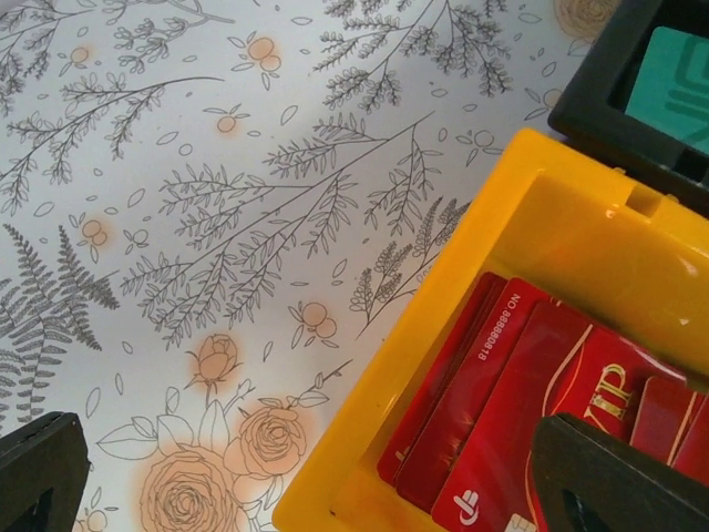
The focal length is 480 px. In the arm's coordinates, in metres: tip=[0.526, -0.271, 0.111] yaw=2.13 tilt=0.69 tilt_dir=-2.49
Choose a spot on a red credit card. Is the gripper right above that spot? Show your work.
Red credit card: at (486, 293)
Where the gripper would land: (317, 429)
Error right in the picture ≈ 0.061 m
Error up in the picture ≈ 0.042 m
Picture right, in the arm's axes = (cos(yaw), sin(yaw)) = (cos(2.13), sin(2.13)) = (-0.531, 0.848)
Picture up, in the arm's axes = (-sin(yaw), cos(yaw)) = (-0.848, -0.531)
Move = error right × picture right + error up × picture up = 0.061 × (-0.531, 0.848) + 0.042 × (-0.848, -0.531) = (-0.068, 0.029) m
New position = tip + move = (0.526, -0.271) + (-0.068, 0.029) = (0.458, -0.242) m
Distance to move = √((-0.068)² + 0.029²) = 0.074 m
Lined up (within 0.02 m)? 0.074 ≥ 0.02, so no
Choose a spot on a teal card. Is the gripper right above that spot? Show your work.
Teal card: at (698, 99)
Where the gripper would land: (317, 429)
Error right in the picture ≈ 0.146 m
Error up in the picture ≈ 0.115 m
Picture right, in the arm's axes = (cos(yaw), sin(yaw)) = (cos(2.13), sin(2.13)) = (-0.531, 0.848)
Picture up, in the arm's axes = (-sin(yaw), cos(yaw)) = (-0.848, -0.531)
Move = error right × picture right + error up × picture up = 0.146 × (-0.531, 0.848) + 0.115 × (-0.848, -0.531) = (-0.175, 0.063) m
New position = tip + move = (0.526, -0.271) + (-0.175, 0.063) = (0.351, -0.208) m
Distance to move = √((-0.175)² + 0.063²) = 0.186 m
Lined up (within 0.02 m)? 0.186 ≥ 0.02, so no
